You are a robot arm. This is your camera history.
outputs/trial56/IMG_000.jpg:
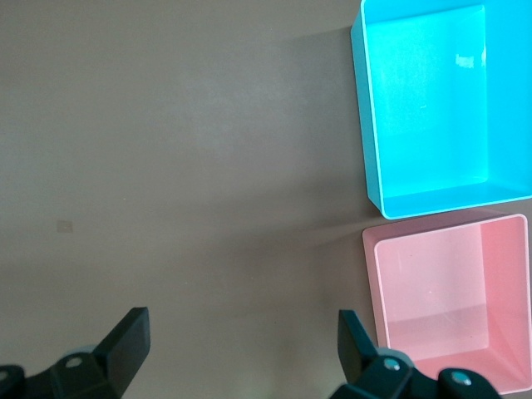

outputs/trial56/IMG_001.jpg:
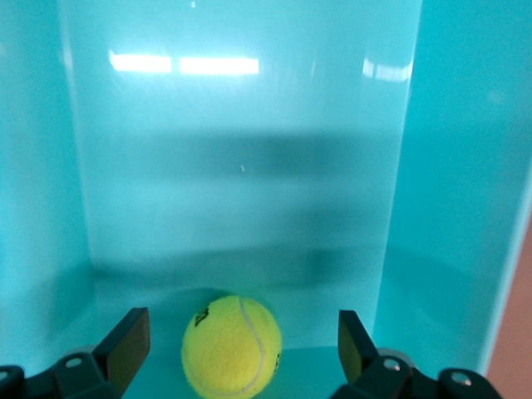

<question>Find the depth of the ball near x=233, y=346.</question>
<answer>0.194 meters</answer>
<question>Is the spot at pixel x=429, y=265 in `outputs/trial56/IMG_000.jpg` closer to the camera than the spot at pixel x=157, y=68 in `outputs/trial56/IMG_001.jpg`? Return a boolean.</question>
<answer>False</answer>
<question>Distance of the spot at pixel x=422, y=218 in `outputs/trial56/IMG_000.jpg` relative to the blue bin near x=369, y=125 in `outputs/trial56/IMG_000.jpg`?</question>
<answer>0.212 meters</answer>
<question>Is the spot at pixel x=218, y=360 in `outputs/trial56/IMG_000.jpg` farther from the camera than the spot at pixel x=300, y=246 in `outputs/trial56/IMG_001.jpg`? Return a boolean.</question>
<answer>True</answer>
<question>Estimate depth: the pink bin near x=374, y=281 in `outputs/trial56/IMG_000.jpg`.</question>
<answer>0.556 meters</answer>
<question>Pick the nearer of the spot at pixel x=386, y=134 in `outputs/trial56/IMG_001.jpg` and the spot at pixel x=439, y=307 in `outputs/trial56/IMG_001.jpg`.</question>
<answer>The spot at pixel x=439, y=307 in `outputs/trial56/IMG_001.jpg`</answer>
